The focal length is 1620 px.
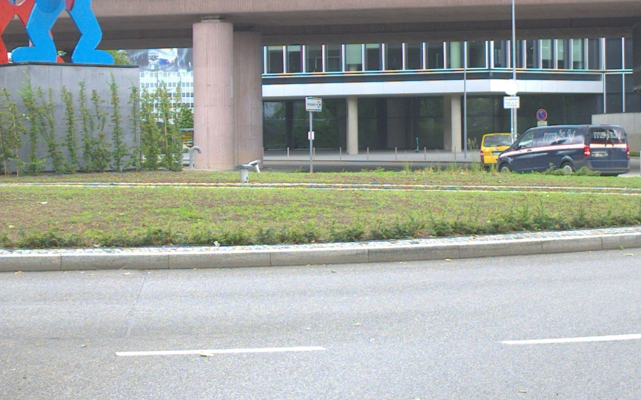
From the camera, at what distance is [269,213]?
23413 millimetres

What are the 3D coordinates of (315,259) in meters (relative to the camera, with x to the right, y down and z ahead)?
(-0.06, 0.69, 19.08)

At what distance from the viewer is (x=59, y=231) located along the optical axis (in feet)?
65.3

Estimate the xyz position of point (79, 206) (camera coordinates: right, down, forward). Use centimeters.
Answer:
(-349, 10, 2348)

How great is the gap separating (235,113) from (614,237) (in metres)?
59.4

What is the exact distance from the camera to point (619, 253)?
20.7 m

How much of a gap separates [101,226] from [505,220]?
18.0ft

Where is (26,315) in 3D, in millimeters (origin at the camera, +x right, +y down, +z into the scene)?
(-2651, 1034, 14626)

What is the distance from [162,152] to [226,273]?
1764cm

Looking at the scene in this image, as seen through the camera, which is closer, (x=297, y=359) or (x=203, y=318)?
(x=297, y=359)

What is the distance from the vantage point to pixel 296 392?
1003cm

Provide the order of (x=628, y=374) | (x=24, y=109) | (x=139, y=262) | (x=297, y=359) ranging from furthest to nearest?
(x=24, y=109) > (x=139, y=262) > (x=297, y=359) > (x=628, y=374)

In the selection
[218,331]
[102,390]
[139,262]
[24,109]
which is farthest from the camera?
[24,109]

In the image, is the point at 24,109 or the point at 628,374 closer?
the point at 628,374

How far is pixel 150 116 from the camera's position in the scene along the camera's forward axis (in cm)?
3547

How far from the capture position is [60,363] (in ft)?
37.1

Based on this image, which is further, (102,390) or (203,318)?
(203,318)

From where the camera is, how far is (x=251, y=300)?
51.7 ft

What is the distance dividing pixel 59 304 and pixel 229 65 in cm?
6484

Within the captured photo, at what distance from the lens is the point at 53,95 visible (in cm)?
3406

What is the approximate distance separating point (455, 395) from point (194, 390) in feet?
5.28

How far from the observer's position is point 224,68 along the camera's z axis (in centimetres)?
7958

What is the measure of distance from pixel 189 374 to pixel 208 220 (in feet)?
38.1
